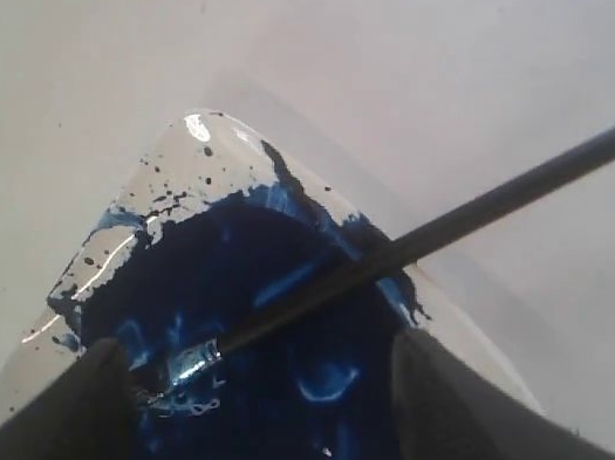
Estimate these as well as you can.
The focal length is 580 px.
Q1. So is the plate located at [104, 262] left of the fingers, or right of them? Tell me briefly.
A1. Easy: left.

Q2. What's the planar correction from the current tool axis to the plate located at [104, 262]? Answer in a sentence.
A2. Shift 8.2 centimeters to the left and 6.3 centimeters down.

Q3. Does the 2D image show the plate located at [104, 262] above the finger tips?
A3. Yes.

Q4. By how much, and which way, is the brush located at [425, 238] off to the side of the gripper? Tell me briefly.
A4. About 7.4 centimeters to the right, I think.

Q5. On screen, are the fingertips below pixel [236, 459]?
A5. No.

